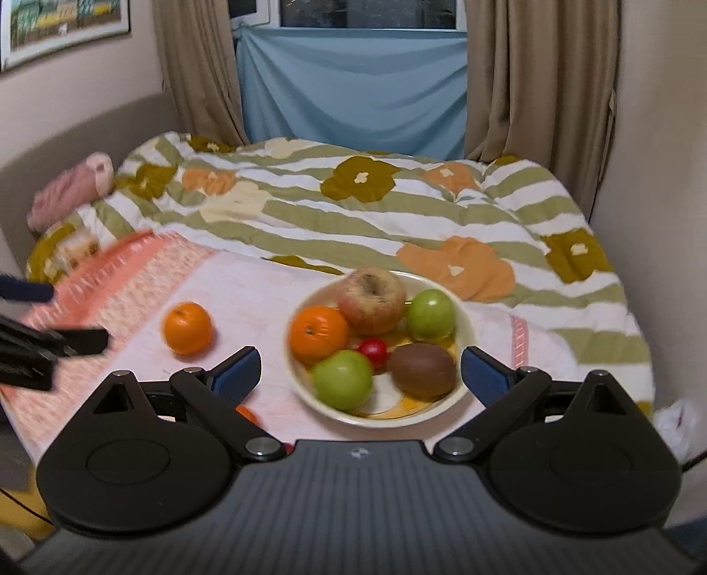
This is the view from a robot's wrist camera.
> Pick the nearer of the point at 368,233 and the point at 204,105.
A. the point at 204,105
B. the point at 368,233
B. the point at 368,233
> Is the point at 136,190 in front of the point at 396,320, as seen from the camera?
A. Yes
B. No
B. No
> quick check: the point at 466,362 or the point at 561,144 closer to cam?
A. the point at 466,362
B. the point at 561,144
A. the point at 466,362
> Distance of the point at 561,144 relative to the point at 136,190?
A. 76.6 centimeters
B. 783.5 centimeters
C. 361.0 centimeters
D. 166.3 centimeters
D. 166.3 centimeters
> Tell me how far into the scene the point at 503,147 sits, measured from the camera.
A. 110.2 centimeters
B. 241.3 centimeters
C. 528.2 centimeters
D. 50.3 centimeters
A. 110.2 centimeters
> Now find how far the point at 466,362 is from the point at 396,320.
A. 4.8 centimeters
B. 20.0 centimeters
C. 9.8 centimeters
B. 20.0 centimeters
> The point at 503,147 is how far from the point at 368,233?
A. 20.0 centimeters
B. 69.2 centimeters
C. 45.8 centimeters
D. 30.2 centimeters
B. 69.2 centimeters
